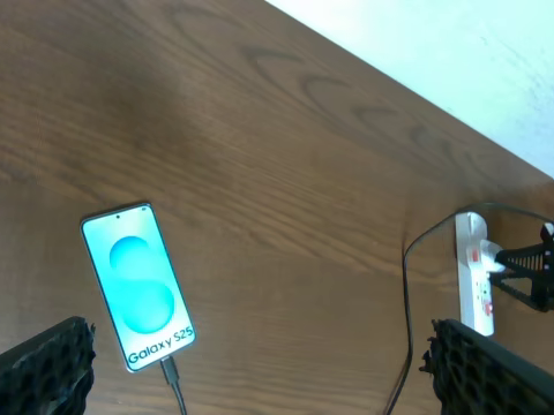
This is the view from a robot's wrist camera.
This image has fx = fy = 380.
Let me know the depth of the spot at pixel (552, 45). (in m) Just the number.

0.577

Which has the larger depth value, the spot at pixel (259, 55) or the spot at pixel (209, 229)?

spot at pixel (259, 55)

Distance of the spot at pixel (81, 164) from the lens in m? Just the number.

0.350

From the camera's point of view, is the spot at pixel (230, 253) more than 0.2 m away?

Yes.

